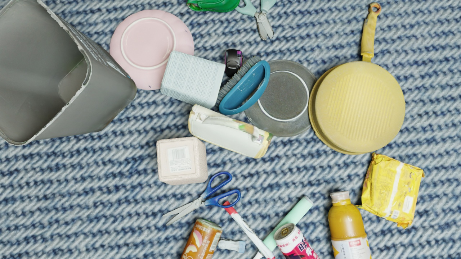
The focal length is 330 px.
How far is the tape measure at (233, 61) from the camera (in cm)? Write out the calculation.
Edges: (231, 49), (231, 77)
Physical size across the view ≈ 6.1 cm
Apparent size = 77 - 49 = 28 px
Depth = focal length × physical size / apparent size = 330 × 6.1 / 28 = 71.9 cm
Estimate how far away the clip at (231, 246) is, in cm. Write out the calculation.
Edges: (218, 242), (245, 247)
Physical size across the view ≈ 5.6 cm
Apparent size = √((245 - 218)² + (247 - 242)²) = 27 px
Depth = focal length × physical size / apparent size = 330 × 5.6 / 27 = 68.4 cm
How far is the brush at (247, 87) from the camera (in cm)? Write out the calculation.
Edges: (218, 109), (270, 72)
Physical size across the view ≈ 13.2 cm
Apparent size = √((270 - 218)² + (109 - 72)²) = 64 px
Depth = focal length × physical size / apparent size = 330 × 13.2 / 64 = 68.1 cm
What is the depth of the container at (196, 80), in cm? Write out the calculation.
Edges: (164, 72), (220, 87)
Physical size across the view ≈ 11.9 cm
Apparent size = √((220 - 164)² + (87 - 72)²) = 58 px
Depth = focal length × physical size / apparent size = 330 × 11.9 / 58 = 67.7 cm
